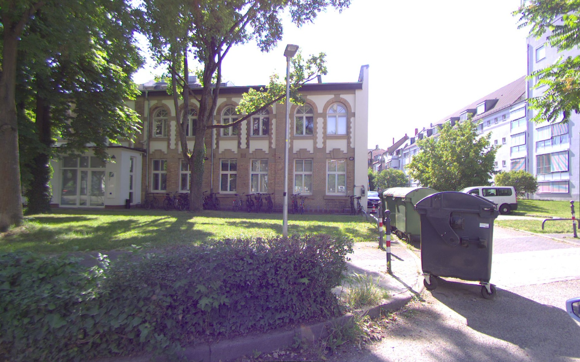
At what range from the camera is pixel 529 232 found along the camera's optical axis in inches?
387

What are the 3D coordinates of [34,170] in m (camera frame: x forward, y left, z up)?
(13.09, 11.33, 0.54)

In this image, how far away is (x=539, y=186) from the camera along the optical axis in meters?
34.5

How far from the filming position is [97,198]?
2096cm

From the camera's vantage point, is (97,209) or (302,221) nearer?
(302,221)

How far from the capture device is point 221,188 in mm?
19905

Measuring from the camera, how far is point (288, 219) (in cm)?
1098

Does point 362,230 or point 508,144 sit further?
point 508,144

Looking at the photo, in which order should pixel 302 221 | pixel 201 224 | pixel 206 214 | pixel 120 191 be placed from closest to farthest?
pixel 201 224
pixel 302 221
pixel 206 214
pixel 120 191

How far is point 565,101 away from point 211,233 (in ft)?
31.2

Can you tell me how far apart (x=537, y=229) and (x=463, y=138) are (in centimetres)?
2159

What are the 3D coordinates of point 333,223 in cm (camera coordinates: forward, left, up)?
(1024, -141, -133)

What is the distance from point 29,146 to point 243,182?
10682 mm

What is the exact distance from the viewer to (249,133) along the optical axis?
19.7m

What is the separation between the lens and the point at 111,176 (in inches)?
727

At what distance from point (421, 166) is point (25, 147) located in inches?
1236

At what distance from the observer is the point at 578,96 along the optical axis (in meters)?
7.51

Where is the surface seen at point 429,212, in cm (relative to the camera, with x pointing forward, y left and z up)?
(426, -196, -40)

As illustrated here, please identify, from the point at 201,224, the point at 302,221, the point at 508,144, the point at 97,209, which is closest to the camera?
the point at 201,224

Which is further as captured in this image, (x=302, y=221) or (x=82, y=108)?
(x=82, y=108)

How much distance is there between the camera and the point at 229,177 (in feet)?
77.3

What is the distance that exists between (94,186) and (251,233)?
18.4 m

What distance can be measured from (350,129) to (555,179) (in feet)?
94.2
